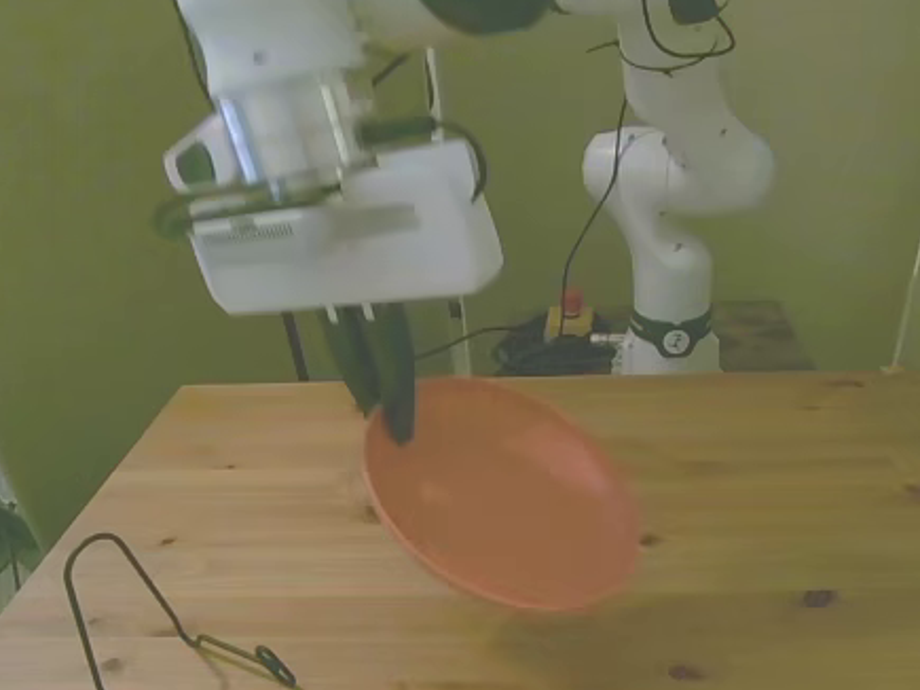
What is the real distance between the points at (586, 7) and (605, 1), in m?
0.029
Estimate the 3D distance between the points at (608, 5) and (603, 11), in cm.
1.5
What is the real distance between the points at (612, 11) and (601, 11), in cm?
1.2
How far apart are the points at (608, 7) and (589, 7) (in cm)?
2.2
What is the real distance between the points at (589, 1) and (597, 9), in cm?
1.3
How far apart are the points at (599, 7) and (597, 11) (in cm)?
1.1
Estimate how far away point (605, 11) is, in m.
0.806
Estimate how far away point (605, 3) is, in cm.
79.1
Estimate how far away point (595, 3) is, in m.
0.796
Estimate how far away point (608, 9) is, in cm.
80.1
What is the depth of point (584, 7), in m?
0.812
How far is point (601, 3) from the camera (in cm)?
79.3
